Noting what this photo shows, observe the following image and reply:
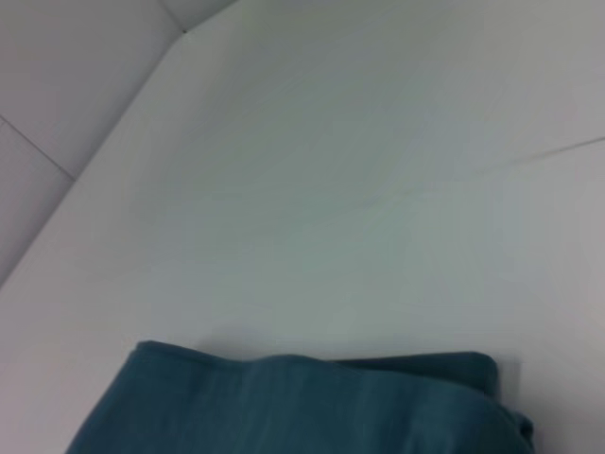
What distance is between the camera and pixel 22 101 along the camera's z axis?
0.832 metres

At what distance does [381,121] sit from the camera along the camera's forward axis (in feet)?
1.466

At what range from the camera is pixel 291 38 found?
700 mm

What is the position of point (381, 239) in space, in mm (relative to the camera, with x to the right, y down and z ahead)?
(45, 6, 355)

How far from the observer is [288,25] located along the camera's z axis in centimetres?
73.7

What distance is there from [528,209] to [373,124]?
0.584 ft

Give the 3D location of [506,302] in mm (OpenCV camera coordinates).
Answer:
(93, 34, 272)

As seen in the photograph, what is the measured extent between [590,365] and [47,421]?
39.6 cm

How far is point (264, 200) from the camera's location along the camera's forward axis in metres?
0.477

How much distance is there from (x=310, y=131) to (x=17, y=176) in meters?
0.510

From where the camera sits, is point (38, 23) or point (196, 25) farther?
point (196, 25)

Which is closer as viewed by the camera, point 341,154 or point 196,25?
point 341,154

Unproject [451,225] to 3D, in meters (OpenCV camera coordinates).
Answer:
(0.082, -0.002, 0.327)

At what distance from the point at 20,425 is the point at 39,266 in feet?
0.896

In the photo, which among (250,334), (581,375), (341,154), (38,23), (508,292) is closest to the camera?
(581,375)

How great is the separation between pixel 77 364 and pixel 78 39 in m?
0.626

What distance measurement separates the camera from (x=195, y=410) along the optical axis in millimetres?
310

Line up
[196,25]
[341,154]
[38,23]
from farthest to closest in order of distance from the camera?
[196,25], [38,23], [341,154]

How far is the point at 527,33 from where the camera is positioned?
406mm

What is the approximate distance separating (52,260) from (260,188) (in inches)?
13.26

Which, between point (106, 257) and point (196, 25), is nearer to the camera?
point (106, 257)

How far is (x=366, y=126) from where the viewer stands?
1.497 feet

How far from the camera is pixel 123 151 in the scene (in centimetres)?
81.0
